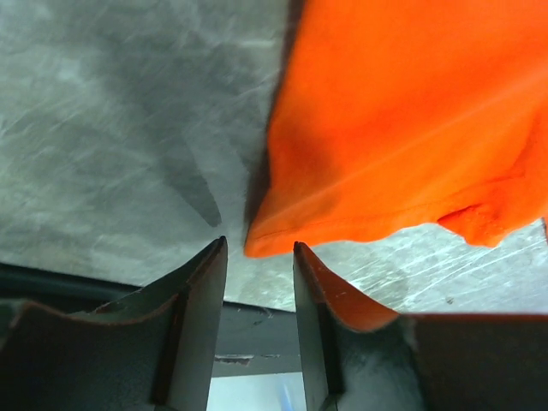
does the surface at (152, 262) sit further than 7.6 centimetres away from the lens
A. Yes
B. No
A
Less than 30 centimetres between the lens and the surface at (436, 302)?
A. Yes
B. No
B
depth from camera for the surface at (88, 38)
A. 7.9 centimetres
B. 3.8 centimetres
A
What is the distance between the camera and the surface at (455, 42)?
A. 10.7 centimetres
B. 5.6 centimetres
A
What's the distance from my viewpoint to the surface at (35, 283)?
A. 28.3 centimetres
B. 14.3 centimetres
B
